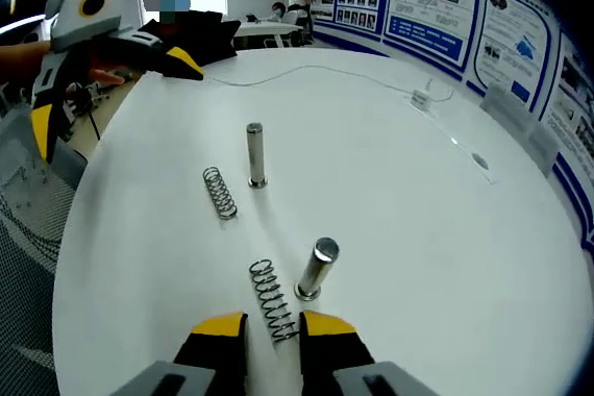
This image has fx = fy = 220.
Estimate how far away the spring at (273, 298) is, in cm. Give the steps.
Physical size: about 1.6 cm
Opposite edges: (260, 304), (284, 295)
Size in the image = sqrt((284 - 260)^2 + (304 - 295)^2) = 26 px
Depth = focal length * physical size / size in the image = 220 * 1.6 / 26 = 13.5 cm
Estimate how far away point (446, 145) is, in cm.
25.9
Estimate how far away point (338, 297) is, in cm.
13.1
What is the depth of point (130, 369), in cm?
9.1
